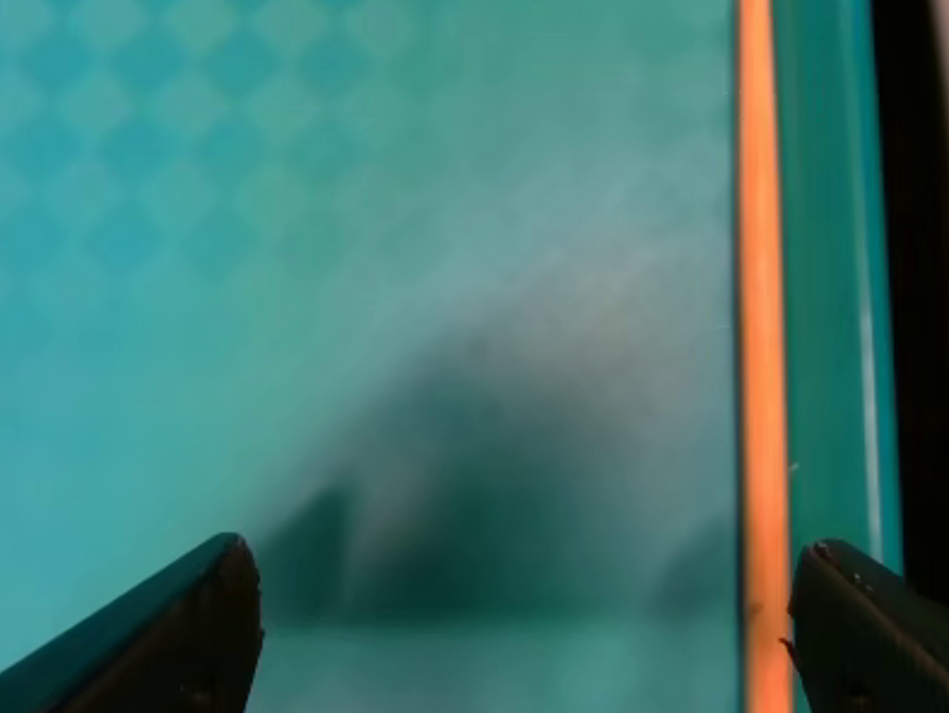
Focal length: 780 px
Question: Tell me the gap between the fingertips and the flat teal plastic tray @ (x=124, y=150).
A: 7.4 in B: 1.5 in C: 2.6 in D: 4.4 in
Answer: D

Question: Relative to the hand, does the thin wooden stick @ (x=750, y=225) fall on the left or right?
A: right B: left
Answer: A

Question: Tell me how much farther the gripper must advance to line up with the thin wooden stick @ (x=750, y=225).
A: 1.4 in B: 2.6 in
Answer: B

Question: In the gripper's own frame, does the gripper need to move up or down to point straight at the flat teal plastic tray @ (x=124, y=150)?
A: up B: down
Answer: A

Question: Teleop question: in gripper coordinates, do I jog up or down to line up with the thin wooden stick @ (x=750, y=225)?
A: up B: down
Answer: A

